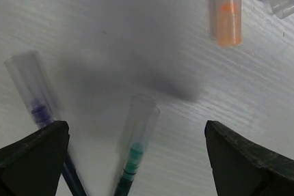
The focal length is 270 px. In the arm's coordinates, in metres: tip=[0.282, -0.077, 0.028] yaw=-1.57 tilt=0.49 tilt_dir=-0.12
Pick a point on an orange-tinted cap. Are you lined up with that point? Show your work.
Orange-tinted cap: pixel (227, 5)
Going straight down, the gripper lands at: (135, 112)
Error right in the image ≈ 0.048 m
Error up in the image ≈ 0.063 m
Image right, in the arm's axes = (cos(yaw), sin(yaw)) = (cos(-1.57), sin(-1.57)) = (0.001, -1.000)
Image up, in the arm's axes = (-sin(yaw), cos(yaw)) = (1.000, 0.001)
Move = error right × image right + error up × image up = 0.048 × (0.001, -1.000) + 0.063 × (1.000, 0.001) = (0.063, -0.048) m
Goal = tip + move = (0.282, -0.077) + (0.063, -0.048) = (0.345, -0.125) m
Distance to move = √(0.063² + (-0.048)²) = 0.079 m
Lined up (within 0.02 m)? 0.079 ≥ 0.02, so no
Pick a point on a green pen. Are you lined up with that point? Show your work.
Green pen: pixel (121, 192)
Going straight down, the gripper lands at: (135, 112)
Error right in the image ≈ -0.012 m
Error up in the image ≈ -0.061 m
Image right, in the arm's axes = (cos(yaw), sin(yaw)) = (cos(-1.57), sin(-1.57)) = (0.001, -1.000)
Image up, in the arm's axes = (-sin(yaw), cos(yaw)) = (1.000, 0.001)
Move = error right × image right + error up × image up = -0.012 × (0.001, -1.000) + (-0.061) × (1.000, 0.001) = (-0.061, 0.012) m
Goal = tip + move = (0.282, -0.077) + (-0.061, 0.012) = (0.221, -0.065) m
Distance to move = √((-0.061)² + 0.012²) = 0.062 m
Lined up (within 0.02 m)? 0.062 ≥ 0.02, so no
